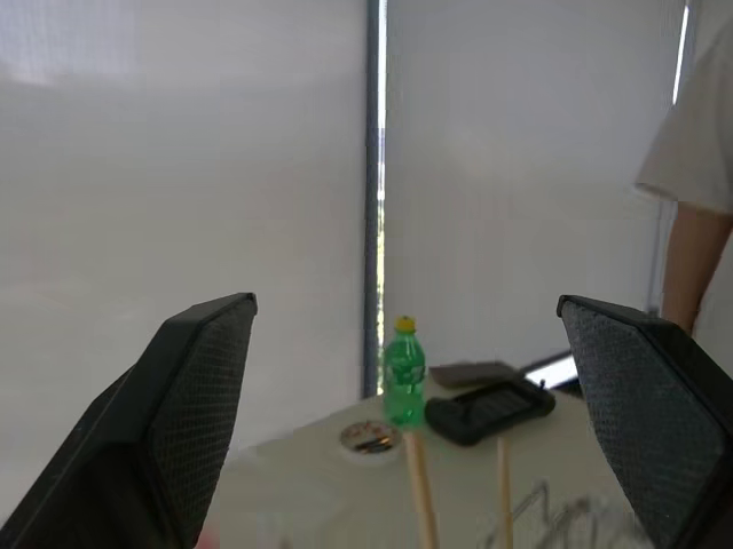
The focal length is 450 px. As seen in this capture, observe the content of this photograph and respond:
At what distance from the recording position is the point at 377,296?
0.977 metres

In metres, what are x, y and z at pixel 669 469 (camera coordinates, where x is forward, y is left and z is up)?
(0.068, -0.046, -0.029)

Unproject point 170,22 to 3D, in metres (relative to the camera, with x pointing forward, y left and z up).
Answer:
(0.631, 0.275, 0.360)

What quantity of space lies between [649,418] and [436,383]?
0.736 meters

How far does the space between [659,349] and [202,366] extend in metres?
0.073

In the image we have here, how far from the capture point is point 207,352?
0.076m

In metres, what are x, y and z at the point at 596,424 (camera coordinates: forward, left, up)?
(0.091, -0.046, -0.030)

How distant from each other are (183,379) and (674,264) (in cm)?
91.3

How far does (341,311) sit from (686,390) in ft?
2.885

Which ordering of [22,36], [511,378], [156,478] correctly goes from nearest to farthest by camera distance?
[156,478], [22,36], [511,378]

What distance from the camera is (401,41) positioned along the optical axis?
88.4cm

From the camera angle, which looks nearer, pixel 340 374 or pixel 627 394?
pixel 627 394

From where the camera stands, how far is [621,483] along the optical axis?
0.082 m

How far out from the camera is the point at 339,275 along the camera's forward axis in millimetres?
913

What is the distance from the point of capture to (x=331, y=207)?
0.871 m

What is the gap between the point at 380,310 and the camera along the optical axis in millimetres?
987

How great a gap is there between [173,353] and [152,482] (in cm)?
1.8

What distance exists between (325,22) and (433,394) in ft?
2.217

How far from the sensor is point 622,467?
8.1 centimetres

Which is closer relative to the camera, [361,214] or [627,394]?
[627,394]

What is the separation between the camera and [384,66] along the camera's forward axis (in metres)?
0.878

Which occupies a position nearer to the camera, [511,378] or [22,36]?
[22,36]

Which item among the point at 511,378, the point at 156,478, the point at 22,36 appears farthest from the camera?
the point at 511,378
